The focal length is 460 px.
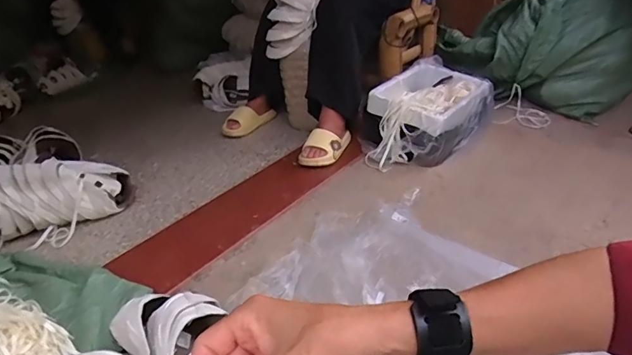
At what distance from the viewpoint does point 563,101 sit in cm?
158.4

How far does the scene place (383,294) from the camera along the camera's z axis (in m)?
0.97

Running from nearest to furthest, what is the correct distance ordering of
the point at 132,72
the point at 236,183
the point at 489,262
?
the point at 489,262 < the point at 236,183 < the point at 132,72

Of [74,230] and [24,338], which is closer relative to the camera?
[24,338]

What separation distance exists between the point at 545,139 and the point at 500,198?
351 millimetres

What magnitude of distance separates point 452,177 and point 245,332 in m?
1.11

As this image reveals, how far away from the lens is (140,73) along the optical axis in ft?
8.02

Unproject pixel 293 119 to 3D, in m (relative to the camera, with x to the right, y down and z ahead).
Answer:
(-0.077, -0.198, 1.557)

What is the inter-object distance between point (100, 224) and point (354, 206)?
2.180ft

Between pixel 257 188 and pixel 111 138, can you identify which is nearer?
pixel 257 188

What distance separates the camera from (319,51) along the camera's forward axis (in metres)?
1.39

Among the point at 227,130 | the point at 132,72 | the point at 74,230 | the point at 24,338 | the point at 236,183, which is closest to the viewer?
the point at 24,338

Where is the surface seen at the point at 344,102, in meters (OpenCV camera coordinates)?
(0.087, -0.231, 1.406)

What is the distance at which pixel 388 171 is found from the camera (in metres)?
1.33

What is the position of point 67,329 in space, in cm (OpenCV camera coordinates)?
(-47.7, 29.2, 87.4)

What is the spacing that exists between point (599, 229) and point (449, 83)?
0.59 meters

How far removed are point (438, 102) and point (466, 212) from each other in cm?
36.7

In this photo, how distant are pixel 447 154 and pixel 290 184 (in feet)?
1.51

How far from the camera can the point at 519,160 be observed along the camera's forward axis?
1445 millimetres

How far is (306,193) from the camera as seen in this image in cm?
123.0

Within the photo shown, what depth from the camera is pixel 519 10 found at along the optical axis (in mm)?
1433

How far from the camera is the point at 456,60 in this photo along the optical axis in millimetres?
1602

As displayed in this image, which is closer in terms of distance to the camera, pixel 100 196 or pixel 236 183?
pixel 100 196
